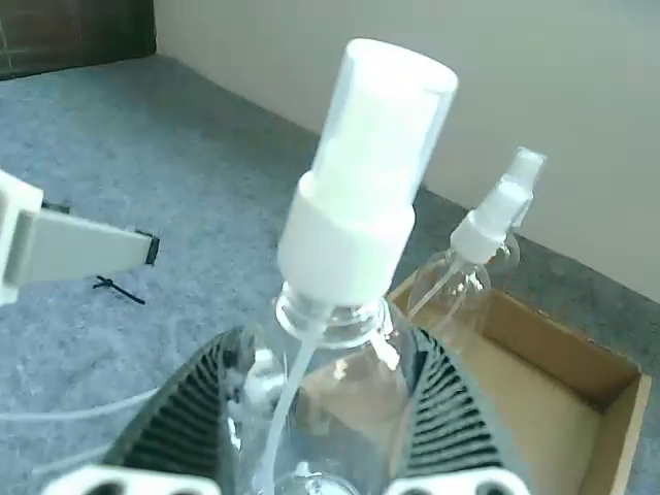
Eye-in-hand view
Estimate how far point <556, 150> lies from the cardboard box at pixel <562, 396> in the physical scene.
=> I'd say 214 millimeters.
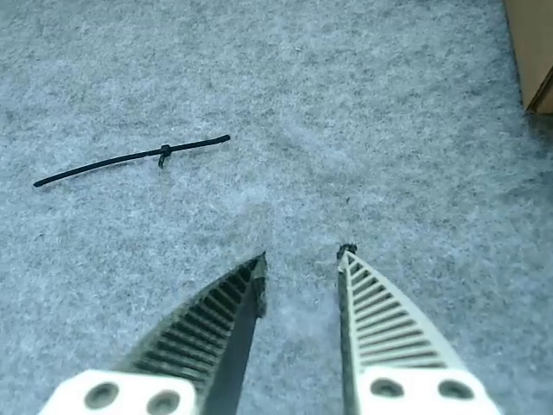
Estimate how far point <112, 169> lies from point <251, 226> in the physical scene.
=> I'd say 84 millimeters.
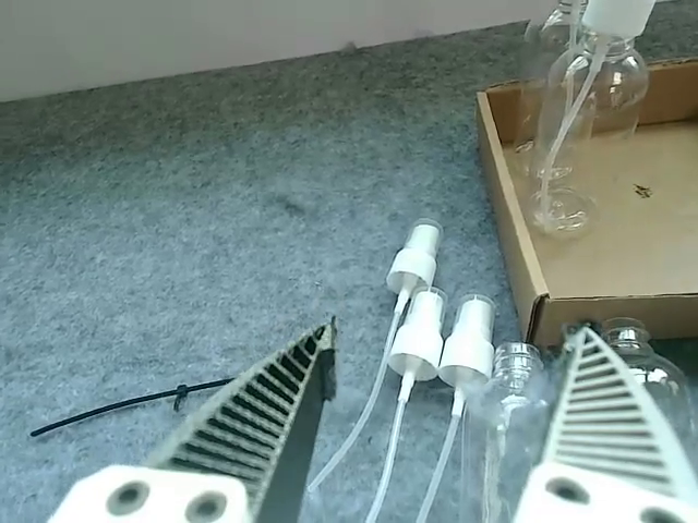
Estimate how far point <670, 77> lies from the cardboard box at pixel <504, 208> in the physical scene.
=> I'd say 139 millimeters.
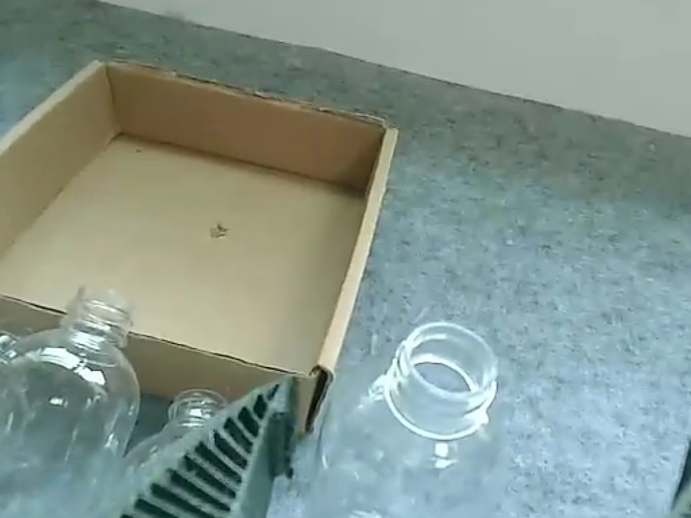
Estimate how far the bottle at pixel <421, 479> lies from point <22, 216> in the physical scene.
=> I'd say 194 millimeters.
